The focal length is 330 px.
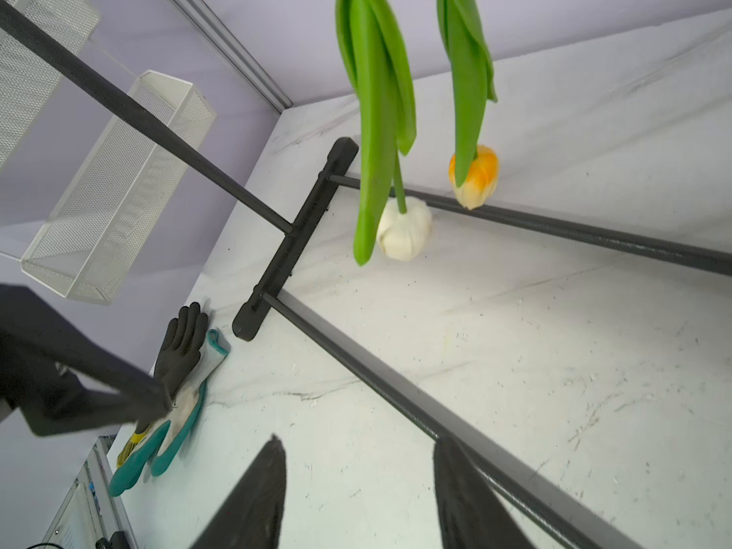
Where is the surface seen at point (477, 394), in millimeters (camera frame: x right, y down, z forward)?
(92, 92, 280)

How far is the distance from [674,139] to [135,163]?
690mm

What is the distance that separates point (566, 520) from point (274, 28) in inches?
27.41

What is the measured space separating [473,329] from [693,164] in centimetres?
20.0

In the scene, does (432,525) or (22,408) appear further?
(432,525)

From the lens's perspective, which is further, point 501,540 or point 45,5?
point 45,5

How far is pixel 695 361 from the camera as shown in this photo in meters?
0.217

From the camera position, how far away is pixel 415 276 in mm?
358

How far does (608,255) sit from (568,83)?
0.607 ft

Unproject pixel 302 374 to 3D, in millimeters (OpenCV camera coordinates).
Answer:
(-76, 110, 394)

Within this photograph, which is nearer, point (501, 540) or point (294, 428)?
point (501, 540)

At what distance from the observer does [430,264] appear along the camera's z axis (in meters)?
0.353

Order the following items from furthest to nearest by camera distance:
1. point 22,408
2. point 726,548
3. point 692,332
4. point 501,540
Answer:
point 692,332
point 726,548
point 22,408
point 501,540

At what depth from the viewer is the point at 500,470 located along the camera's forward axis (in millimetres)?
245

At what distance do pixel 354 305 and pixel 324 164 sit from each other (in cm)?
25.5

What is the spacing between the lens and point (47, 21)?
1.168 ft

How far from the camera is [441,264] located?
1.132 feet

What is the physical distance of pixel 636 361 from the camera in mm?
233

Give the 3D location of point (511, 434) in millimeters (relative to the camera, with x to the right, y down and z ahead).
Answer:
(109, 112, 256)

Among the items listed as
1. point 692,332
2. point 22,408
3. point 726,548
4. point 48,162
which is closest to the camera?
point 22,408

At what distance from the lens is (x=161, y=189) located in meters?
0.480

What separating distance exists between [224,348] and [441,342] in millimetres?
334

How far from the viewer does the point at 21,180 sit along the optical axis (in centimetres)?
46.5
